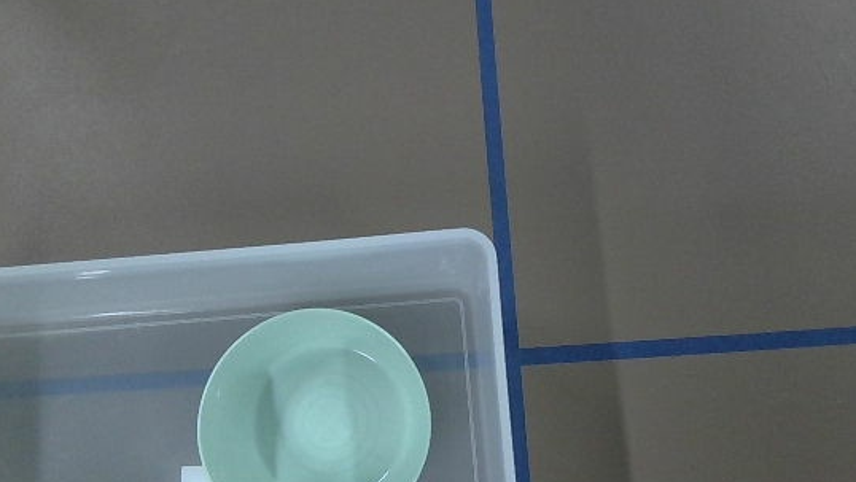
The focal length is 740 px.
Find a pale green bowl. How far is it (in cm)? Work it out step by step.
Position in the image: (312, 412)
Edge pixels: (212, 478), (419, 375)
Span in pixels = √((419 - 212)² + (478 - 375)²) = 231 px
Real span ≈ 12.0 cm
Distance from the camera = focal length × real span / span in pixels = 740 × 12.0 / 231 = 38.4 cm
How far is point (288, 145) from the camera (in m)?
0.448
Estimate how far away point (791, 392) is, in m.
0.416
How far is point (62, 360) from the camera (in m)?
0.431
